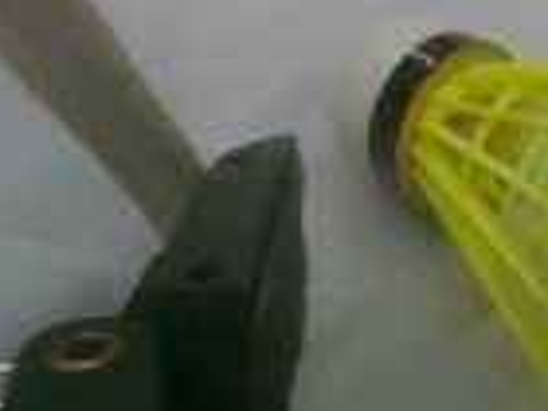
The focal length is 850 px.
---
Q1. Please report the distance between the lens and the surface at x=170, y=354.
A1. 7.3 centimeters

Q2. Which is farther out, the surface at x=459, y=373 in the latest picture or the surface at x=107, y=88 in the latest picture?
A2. The surface at x=459, y=373 in the latest picture

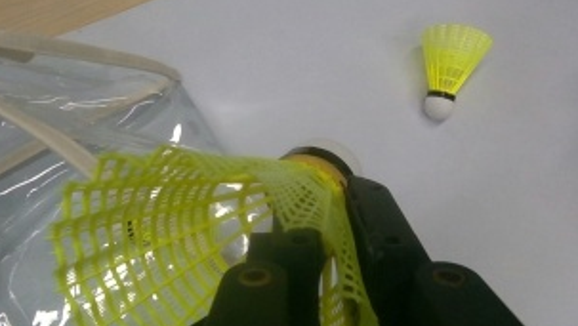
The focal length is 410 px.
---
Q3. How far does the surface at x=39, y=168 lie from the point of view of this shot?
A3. 32.2 centimeters

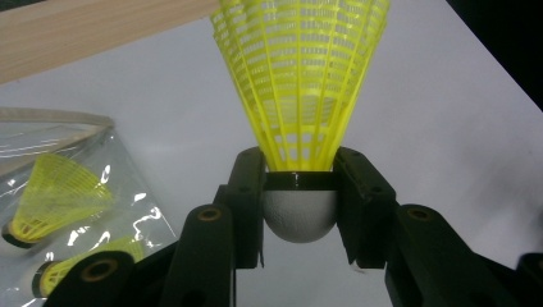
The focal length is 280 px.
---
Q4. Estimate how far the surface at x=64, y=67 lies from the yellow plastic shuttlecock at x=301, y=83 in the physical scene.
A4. 31.3 centimeters

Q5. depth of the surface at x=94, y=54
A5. 29.4 centimeters

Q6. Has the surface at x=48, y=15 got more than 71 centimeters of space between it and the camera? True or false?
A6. False

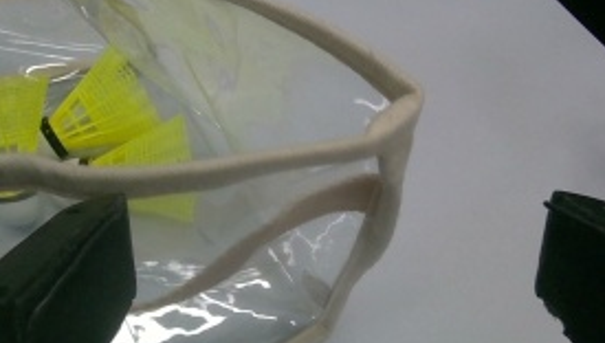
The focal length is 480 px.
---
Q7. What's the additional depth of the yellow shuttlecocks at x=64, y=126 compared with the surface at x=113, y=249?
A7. 20.1 centimeters

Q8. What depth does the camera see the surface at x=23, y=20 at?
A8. 33.9 centimeters

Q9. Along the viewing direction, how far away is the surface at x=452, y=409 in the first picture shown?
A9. 12.0 centimeters

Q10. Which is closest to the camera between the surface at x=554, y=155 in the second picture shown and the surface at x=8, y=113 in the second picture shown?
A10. The surface at x=8, y=113 in the second picture shown

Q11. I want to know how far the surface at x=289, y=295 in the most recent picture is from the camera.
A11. 29.6 centimeters

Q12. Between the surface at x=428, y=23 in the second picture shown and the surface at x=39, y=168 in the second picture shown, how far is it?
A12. 38.9 centimeters

